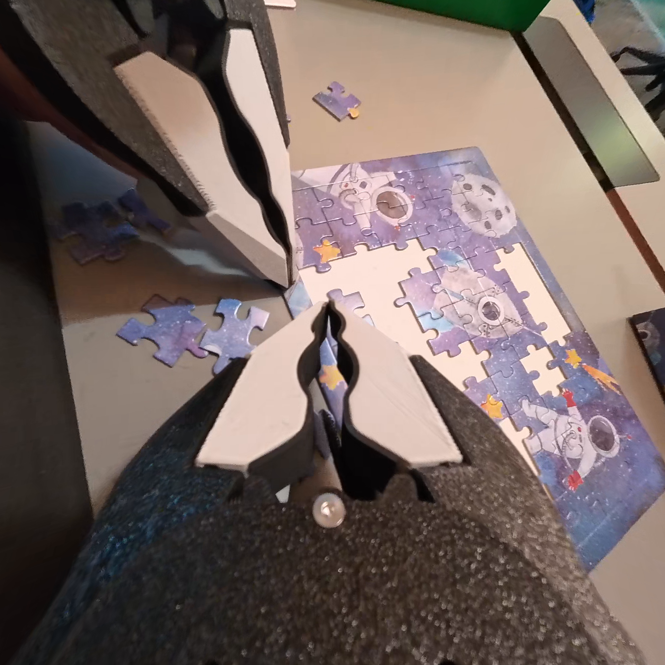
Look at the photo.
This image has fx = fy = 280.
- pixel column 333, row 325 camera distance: 12.6cm
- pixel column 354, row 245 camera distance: 18.8cm
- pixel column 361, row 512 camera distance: 5.1cm
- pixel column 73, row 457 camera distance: 11.6cm
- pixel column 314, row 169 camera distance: 19.6cm
